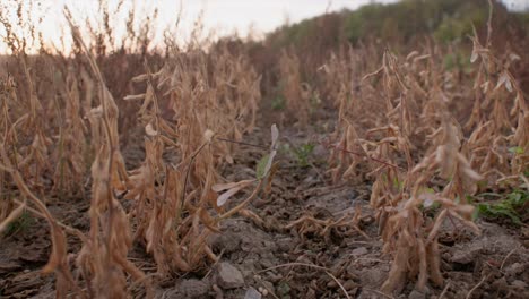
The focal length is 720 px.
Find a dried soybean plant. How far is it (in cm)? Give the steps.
Pixel: (400, 169)
Edges: (405, 60), (421, 289)
Apparent size = √((421 - 405)² + (289 - 60)²) = 230 px
True size ≈ 46.6 cm
Distance from the camera = focal length × true size / apparent size = 720 × 46.6 / 230 = 145.9 cm
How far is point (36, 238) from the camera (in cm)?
172.2
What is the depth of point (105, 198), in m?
1.151
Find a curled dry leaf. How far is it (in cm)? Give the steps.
Pixel: (230, 190)
Edges: (217, 198), (254, 180)
Apparent size = √((254 - 217)² + (198 - 180)²) = 41 px
True size ≈ 7.6 cm
Distance from the camera = focal length × true size / apparent size = 720 × 7.6 / 41 = 133.5 cm
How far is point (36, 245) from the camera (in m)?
1.687
